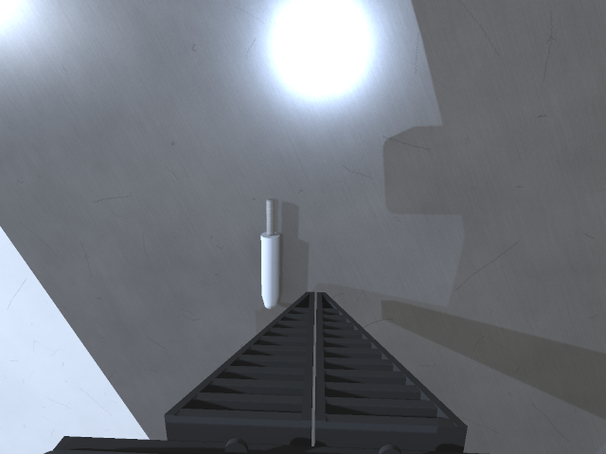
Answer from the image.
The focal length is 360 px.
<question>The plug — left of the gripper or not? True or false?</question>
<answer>true</answer>
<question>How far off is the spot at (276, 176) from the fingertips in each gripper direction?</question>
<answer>left 19mm, then up 56mm, then forward 18mm</answer>
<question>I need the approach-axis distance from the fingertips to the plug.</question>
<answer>around 11mm</answer>
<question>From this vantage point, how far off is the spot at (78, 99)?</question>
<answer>around 179mm</answer>
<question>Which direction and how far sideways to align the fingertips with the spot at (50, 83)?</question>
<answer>left 132mm</answer>
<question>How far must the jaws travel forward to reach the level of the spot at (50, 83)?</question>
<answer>around 32mm</answer>
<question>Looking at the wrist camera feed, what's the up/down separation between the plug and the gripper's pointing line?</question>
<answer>up 16mm</answer>
